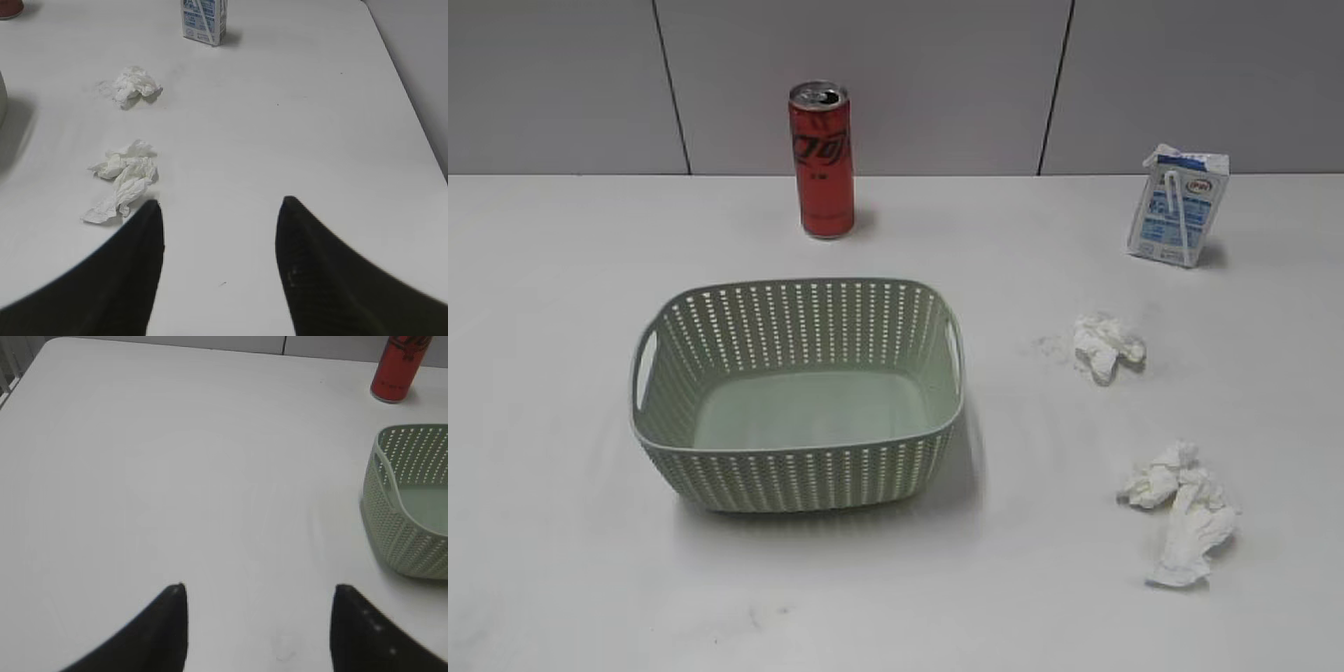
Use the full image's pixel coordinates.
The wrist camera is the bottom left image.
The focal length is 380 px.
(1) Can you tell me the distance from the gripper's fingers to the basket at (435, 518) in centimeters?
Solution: It's 37.1cm.
